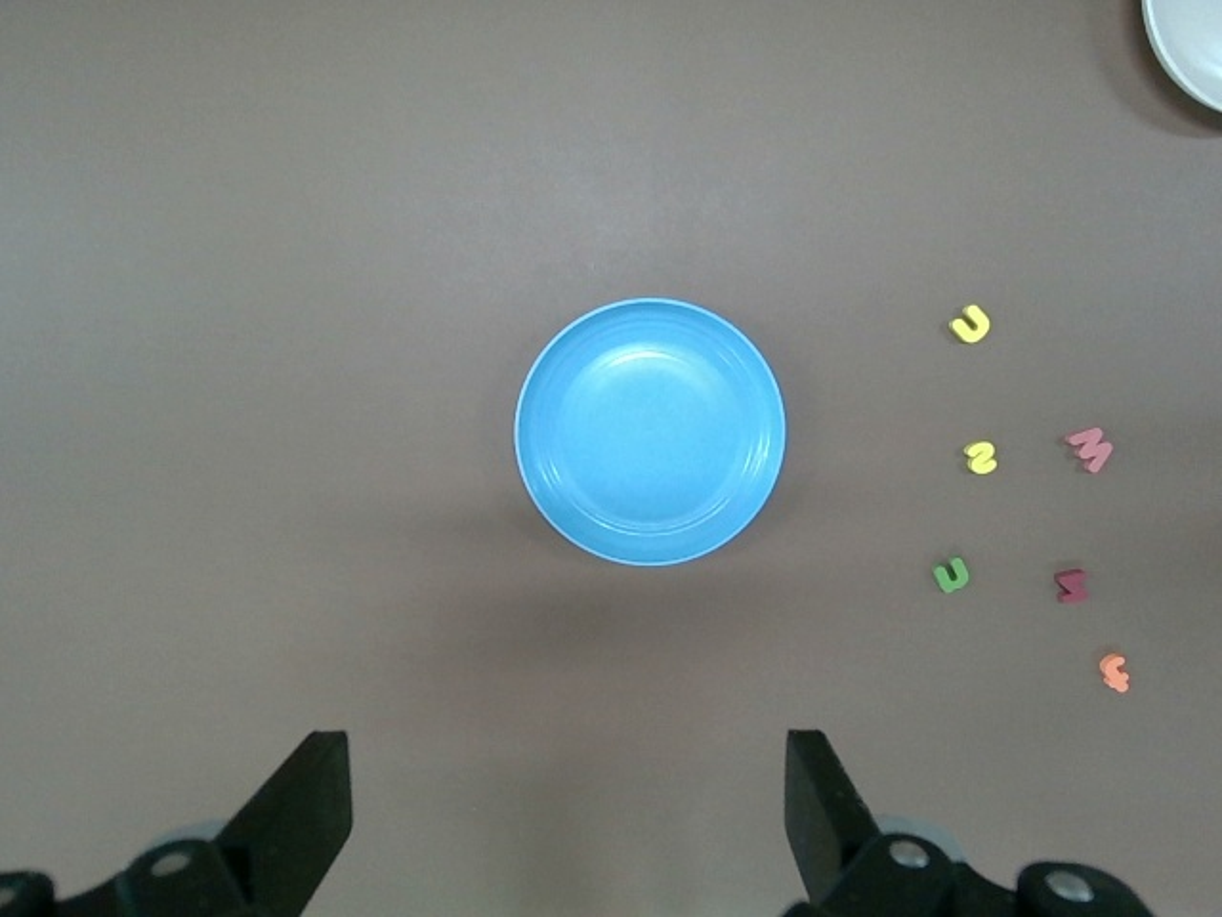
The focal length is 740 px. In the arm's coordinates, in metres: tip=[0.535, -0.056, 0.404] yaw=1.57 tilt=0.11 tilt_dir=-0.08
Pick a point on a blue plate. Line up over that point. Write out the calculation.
Blue plate: at (652, 411)
Going straight down, the gripper lands at: (607, 442)
Gap right in the picture ≈ 0.034 m
Gap up in the picture ≈ 0.023 m
Picture right, in the arm's axes = (cos(yaw), sin(yaw)) = (cos(1.57), sin(1.57)) = (0.001, 1.000)
Picture up, in the arm's axes = (-sin(yaw), cos(yaw)) = (-1.000, 0.001)
Move = gap right × picture right + gap up × picture up = 0.034 × (0.001, 1.000) + 0.023 × (-1.000, 0.001) = (-0.023, 0.034) m
New position = tip + move = (0.535, -0.056) + (-0.023, 0.034) = (0.512, -0.022) m
Length of the move = √((-0.023)² + 0.034²) = 0.041 m
Lined up before moving (within 0.02 m)? 0.041 ≥ 0.02, so no
